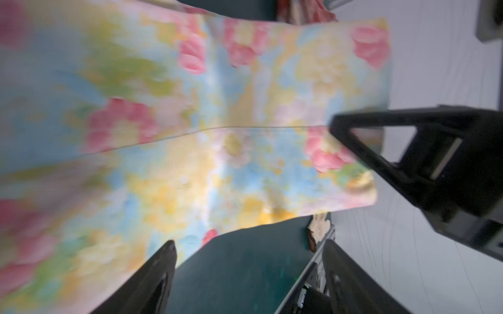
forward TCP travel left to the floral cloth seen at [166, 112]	0.082 m
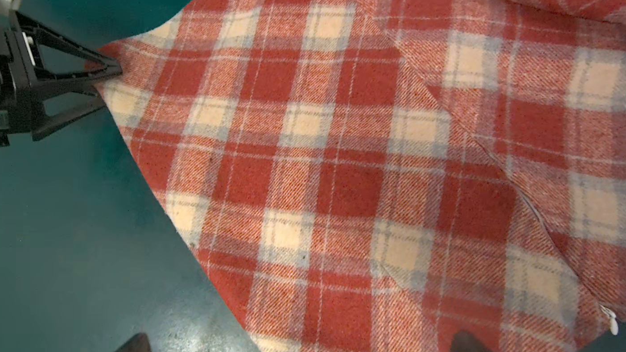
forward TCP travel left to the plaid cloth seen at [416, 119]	0.177 m
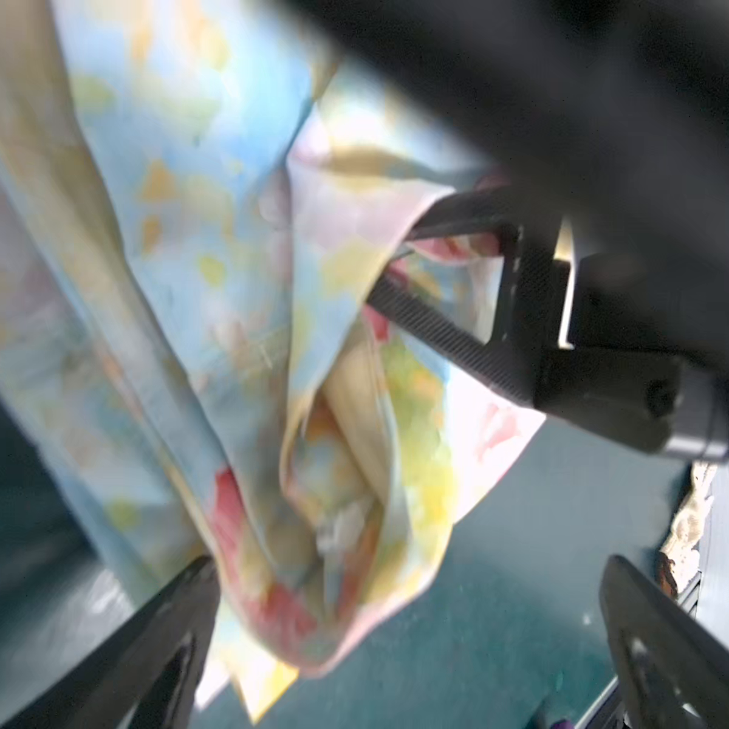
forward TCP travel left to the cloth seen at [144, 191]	0.036 m
